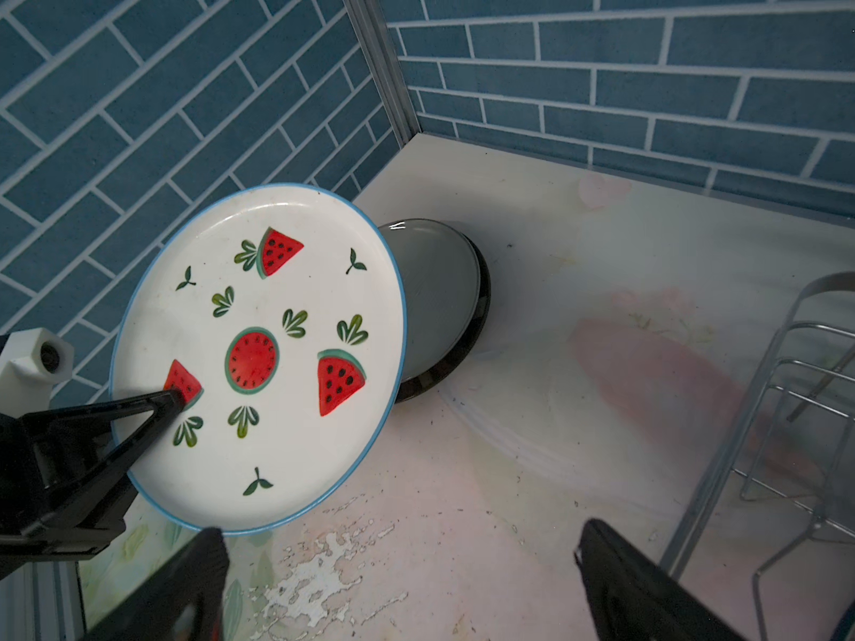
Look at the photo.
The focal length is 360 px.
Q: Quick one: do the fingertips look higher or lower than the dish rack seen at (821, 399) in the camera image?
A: Lower.
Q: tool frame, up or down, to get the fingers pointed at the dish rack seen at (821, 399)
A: Down.
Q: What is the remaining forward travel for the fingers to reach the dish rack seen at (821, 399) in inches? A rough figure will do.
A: 5 inches.
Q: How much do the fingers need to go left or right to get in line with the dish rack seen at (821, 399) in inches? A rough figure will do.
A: Right: 12 inches.
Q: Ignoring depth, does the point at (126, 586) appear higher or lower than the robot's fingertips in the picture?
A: Lower.
